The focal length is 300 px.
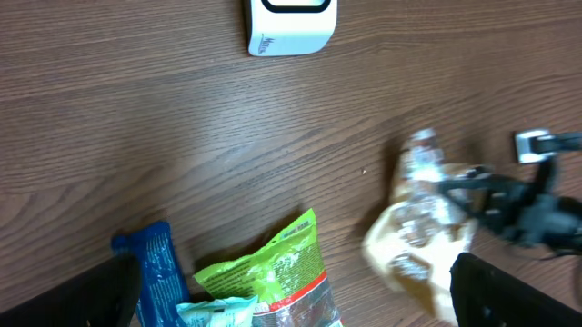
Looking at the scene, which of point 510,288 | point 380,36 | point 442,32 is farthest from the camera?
point 442,32

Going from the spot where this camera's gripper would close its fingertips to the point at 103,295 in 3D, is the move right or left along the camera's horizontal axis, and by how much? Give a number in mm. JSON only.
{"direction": "left", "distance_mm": 45}

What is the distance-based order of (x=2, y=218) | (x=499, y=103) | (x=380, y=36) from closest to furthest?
(x=2, y=218) < (x=380, y=36) < (x=499, y=103)

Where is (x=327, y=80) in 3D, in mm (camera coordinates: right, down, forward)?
(42, -104, 367)

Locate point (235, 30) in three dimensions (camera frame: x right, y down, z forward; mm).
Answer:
(-66, -152, 334)

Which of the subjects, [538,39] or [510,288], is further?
[538,39]

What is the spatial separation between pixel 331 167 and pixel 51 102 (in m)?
0.304

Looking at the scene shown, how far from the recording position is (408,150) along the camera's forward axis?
387 mm

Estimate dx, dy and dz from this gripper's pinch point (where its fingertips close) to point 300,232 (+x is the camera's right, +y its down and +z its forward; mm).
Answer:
(9, 43, 240)

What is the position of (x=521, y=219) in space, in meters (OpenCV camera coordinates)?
(0.244, 0.059, 0.313)

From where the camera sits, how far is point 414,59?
40.2 centimetres

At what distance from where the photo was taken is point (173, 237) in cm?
32.1

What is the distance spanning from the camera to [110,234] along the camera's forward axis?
0.303m

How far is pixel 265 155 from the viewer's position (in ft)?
1.139

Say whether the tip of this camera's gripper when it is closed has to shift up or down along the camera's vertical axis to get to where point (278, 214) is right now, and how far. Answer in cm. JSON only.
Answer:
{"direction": "down", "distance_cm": 2.7}

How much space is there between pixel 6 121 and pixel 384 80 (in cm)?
41.3

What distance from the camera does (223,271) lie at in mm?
306

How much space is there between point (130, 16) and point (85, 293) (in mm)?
323

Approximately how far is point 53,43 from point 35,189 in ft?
0.472

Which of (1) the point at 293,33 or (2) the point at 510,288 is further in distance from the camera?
(1) the point at 293,33

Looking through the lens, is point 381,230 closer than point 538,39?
Yes

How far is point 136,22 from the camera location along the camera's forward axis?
12.02 inches

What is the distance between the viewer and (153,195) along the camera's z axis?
31.4 cm

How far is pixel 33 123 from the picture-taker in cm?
28.2

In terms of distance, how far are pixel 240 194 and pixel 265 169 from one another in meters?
0.042

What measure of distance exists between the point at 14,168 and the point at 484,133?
0.579 meters

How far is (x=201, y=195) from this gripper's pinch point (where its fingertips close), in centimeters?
25.4
